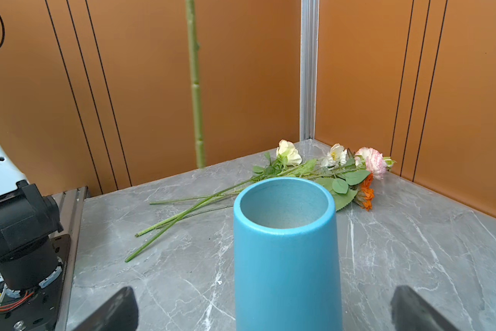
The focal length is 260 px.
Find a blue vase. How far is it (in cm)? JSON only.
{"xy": [286, 252], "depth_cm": 15.3}
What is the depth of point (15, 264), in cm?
35.7
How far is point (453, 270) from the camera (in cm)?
39.1
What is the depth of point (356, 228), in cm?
48.8
